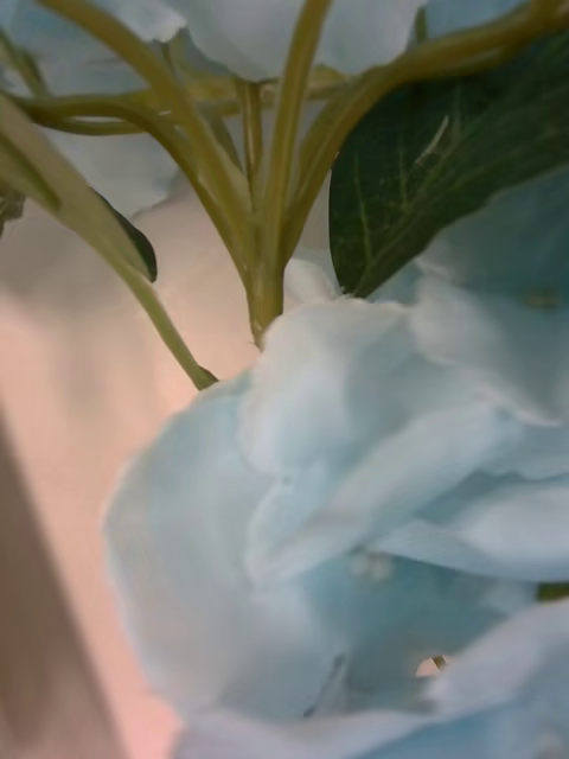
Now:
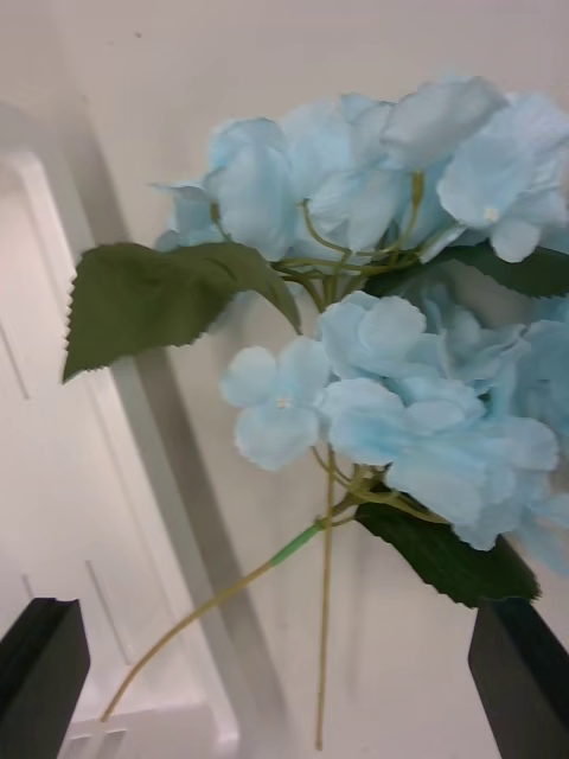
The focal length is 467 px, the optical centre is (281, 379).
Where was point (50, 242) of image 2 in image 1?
out of view
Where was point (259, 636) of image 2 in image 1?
[103, 706]
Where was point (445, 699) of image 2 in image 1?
out of view
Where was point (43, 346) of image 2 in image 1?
out of view
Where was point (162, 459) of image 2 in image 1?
out of view
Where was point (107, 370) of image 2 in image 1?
out of view
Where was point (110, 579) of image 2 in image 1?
out of view
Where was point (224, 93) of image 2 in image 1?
out of view
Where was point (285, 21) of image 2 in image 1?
out of view
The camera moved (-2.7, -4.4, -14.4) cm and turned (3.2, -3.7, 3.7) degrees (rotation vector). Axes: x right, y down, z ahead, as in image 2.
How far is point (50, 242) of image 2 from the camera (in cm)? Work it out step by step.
Match in image 1: out of view, so can't triangulate
Estimated depth ~ 22.1 cm
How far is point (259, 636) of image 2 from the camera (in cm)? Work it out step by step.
Match in image 1: (103, 706)
Lens distortion: too large to triangulate
Estimated depth ~ 29.0 cm
